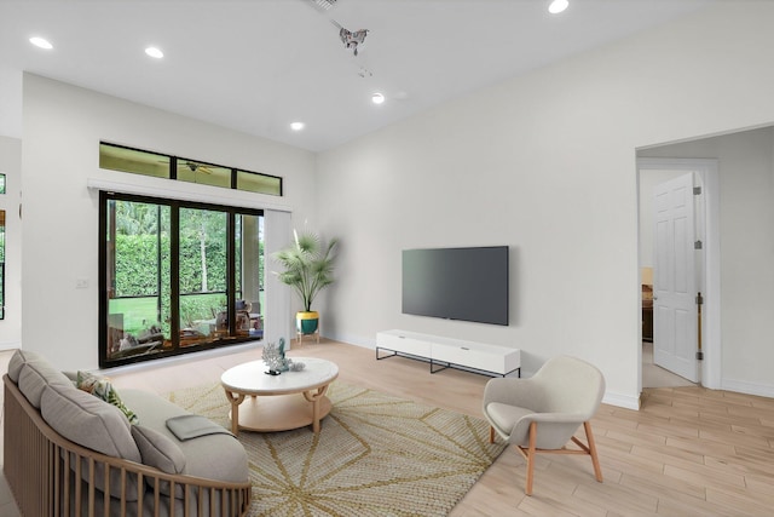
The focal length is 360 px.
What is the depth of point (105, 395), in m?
1.979
